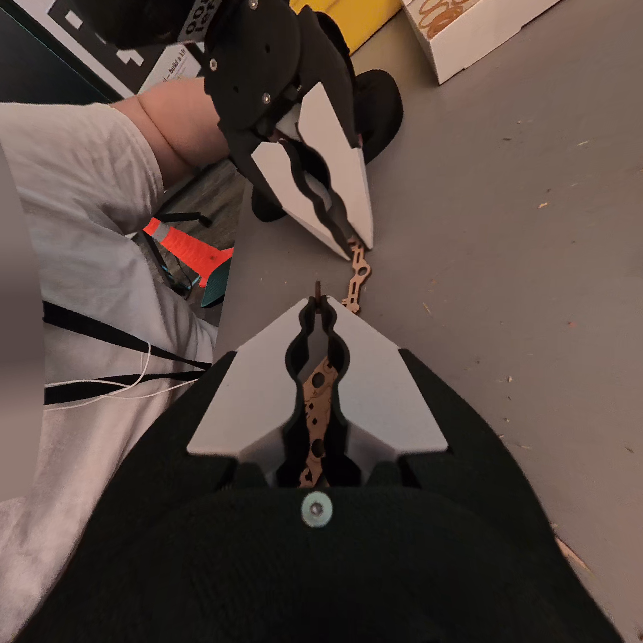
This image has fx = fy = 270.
Tell me how far into the scene the orange cone at 188,245 sits, measured from the camera.
A. 168 centimetres
B. 449 centimetres
C. 275 centimetres
A
How far from the camera would you say the white garment at 87,215 is?
A. 28 centimetres
B. 42 centimetres
A
closest to cam between the white box at 462,38 and pixel 295,93?
A. the white box at 462,38
B. pixel 295,93
B
